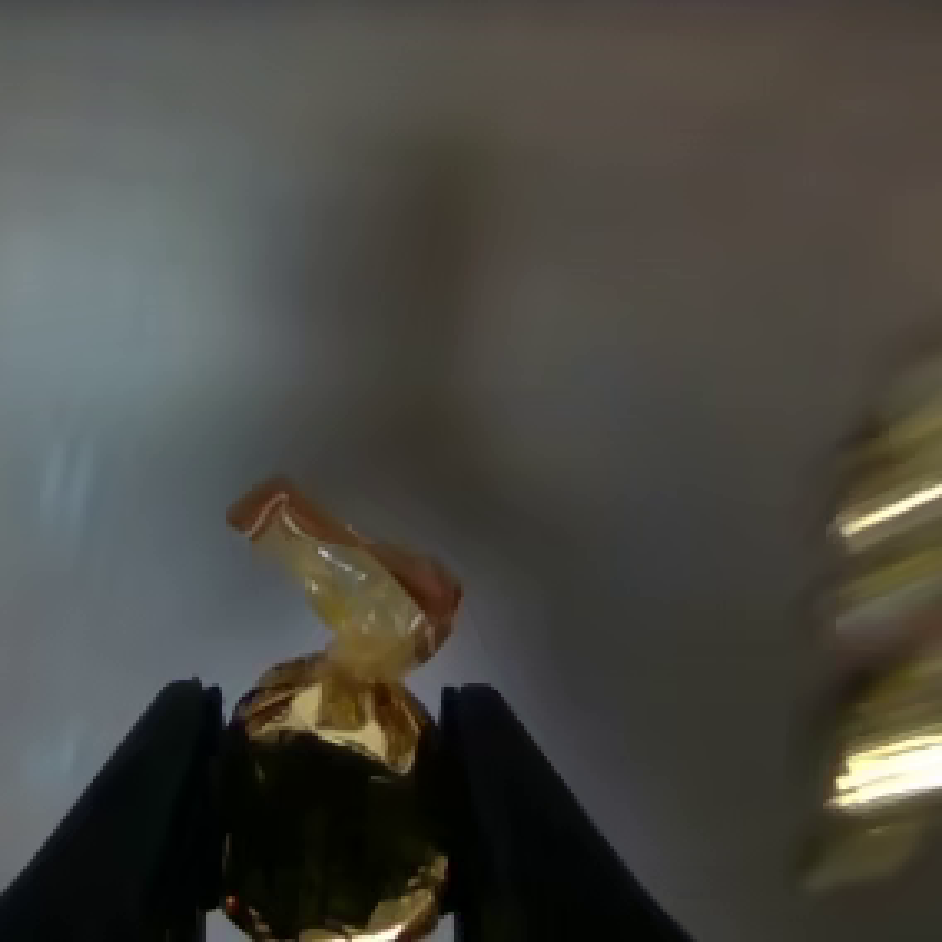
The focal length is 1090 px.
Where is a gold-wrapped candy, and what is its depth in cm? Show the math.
Location: (333, 764)
Edges: (235, 708), (427, 713)
Span in the image = sqrt((427 - 235)^2 + (713 - 708)^2) = 192 px
Real span: about 1.5 cm
Depth = focal length * real span / span in the image = 1090 * 1.5 / 192 = 8.5 cm
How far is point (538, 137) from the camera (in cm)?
19.6
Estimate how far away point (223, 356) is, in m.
0.198
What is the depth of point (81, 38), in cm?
19.5
